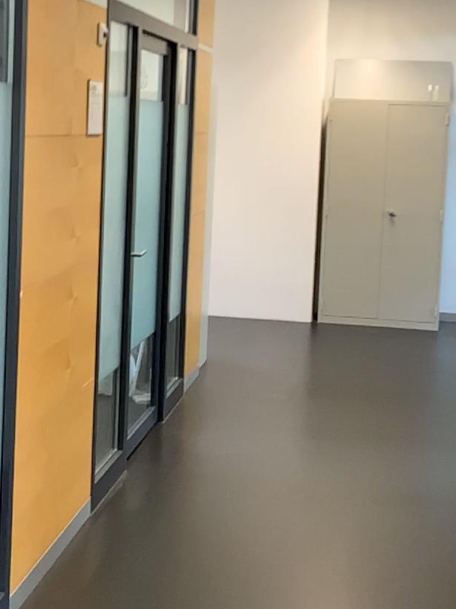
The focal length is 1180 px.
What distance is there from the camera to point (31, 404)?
4.16 m

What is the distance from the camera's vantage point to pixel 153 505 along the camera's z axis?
199 inches

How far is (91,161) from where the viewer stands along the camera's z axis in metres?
4.63

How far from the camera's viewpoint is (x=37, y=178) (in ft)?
13.3

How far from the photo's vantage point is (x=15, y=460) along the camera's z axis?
3.89 meters

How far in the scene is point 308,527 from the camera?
16.0 ft

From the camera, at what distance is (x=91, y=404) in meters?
4.93

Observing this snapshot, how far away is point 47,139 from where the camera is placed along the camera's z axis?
162 inches

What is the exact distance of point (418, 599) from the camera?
13.7ft
